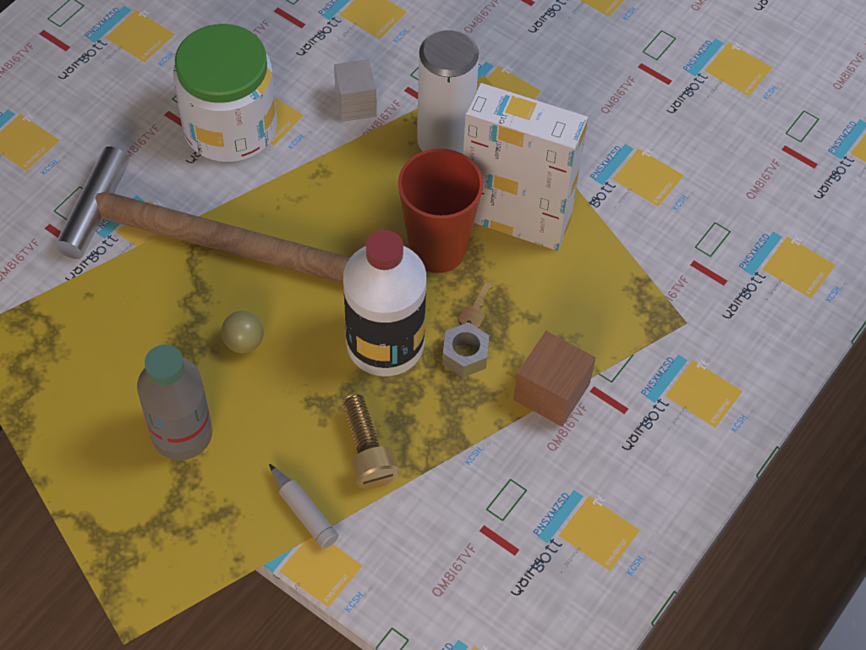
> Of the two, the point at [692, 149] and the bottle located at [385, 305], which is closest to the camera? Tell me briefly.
The bottle located at [385, 305], by the look of it.
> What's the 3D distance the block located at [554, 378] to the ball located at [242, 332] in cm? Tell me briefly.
Estimated: 27 centimetres.
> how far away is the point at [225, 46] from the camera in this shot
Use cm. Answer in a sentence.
It's about 145 centimetres away.
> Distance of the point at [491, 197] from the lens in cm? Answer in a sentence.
The camera is 144 centimetres from the point at [491, 197].
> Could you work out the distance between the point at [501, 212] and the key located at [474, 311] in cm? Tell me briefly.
Close to 9 centimetres.
